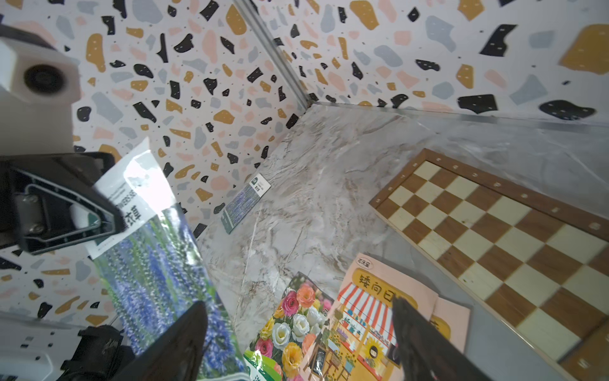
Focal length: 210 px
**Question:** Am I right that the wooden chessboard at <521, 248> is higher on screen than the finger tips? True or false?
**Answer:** True.

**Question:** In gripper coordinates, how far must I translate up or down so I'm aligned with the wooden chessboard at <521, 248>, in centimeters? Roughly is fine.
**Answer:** You'd move 5 centimeters down.

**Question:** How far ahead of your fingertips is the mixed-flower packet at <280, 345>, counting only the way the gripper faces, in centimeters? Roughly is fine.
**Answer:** The mixed-flower packet at <280, 345> is 13 centimeters ahead.

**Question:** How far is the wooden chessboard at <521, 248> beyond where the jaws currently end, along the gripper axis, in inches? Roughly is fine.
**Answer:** 4 inches forward.

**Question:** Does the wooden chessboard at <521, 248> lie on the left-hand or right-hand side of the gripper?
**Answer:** That's right.

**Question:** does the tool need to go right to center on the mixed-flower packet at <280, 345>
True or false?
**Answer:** False.

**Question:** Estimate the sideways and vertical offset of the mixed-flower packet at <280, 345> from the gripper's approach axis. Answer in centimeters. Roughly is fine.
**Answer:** It's 3 centimeters left and 25 centimeters down.

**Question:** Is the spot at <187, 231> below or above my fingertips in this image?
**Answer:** In the image, the spot at <187, 231> is above the fingertips.

